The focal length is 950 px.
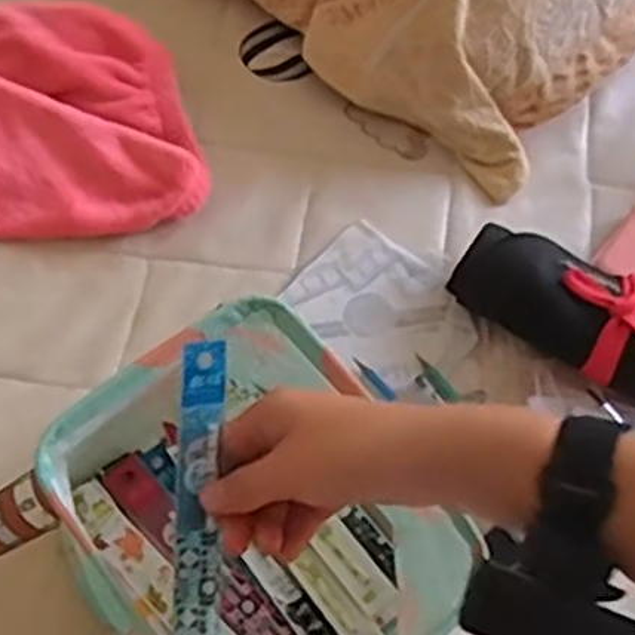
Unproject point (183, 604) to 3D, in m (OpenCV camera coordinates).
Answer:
(-0.065, 0.139, 0.465)

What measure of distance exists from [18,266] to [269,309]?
0.237 m

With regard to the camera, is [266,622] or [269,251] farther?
[269,251]

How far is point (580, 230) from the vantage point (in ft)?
2.326

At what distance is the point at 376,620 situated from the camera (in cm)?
54.4

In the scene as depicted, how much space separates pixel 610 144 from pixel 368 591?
399mm

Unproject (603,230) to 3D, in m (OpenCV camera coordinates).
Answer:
(0.210, -0.064, 0.706)

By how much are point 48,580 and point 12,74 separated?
0.370 m

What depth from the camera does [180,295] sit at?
0.671m

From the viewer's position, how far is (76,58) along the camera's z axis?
70.4 cm

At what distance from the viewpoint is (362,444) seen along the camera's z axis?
40.5 centimetres

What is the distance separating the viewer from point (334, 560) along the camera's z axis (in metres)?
0.558

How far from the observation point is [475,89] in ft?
2.280

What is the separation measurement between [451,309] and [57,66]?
1.128 feet

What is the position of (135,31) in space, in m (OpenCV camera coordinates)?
(-0.140, -0.220, 0.718)

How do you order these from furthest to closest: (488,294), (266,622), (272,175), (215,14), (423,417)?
(215,14) > (272,175) > (488,294) > (266,622) > (423,417)

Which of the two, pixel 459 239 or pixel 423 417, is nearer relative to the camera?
pixel 423 417

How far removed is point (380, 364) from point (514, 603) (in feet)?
0.934

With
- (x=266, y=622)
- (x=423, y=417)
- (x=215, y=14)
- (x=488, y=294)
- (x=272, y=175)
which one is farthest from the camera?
(x=215, y=14)

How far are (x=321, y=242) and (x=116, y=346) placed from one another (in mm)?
164

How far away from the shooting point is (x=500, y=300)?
636 millimetres

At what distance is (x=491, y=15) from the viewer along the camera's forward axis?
68.1 cm
